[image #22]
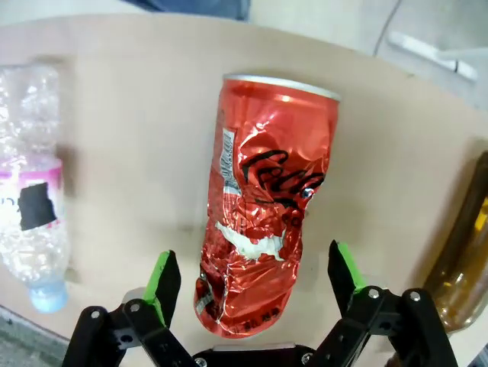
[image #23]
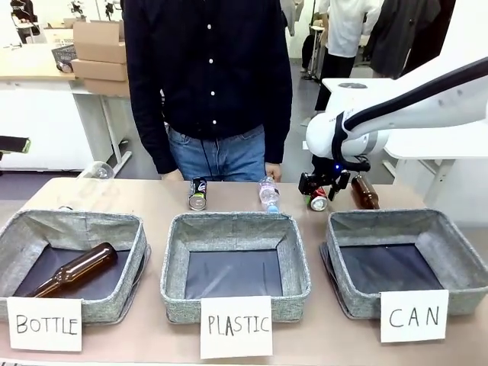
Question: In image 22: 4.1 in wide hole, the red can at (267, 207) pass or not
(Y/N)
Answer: Y

